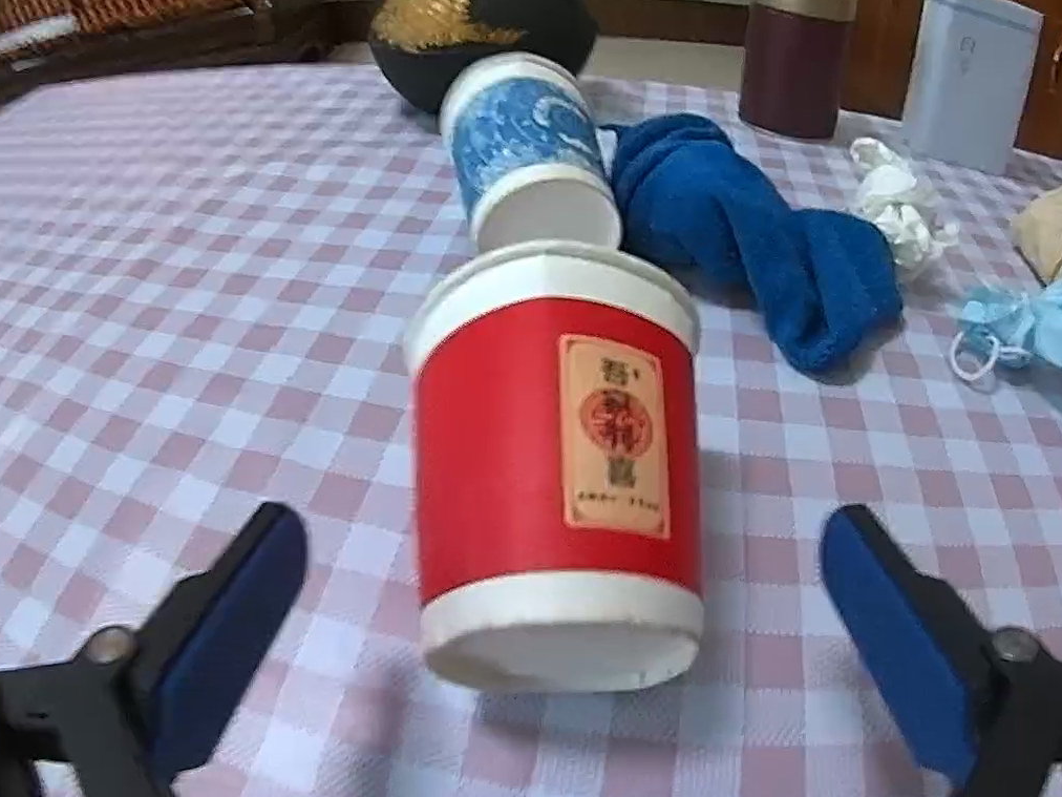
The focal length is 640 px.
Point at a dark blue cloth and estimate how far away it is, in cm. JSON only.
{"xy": [818, 273], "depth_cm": 21.8}
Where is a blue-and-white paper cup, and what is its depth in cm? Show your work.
Position in the image: (521, 135)
Opposite edges: (457, 179), (597, 139)
Apparent size = sqrt((597 - 457)**2 + (179 - 139)**2) = 146 px
True size ~ 5.4 cm
Distance = focal length * true size / apparent size = 640 * 5.4 / 146 = 23.7 cm
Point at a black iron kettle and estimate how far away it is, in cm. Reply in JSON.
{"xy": [450, 13], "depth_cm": 32.9}
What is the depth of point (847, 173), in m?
0.35
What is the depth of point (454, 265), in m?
0.26
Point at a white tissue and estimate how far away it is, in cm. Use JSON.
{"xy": [893, 197], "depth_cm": 24.2}
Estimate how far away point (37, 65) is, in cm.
148.1
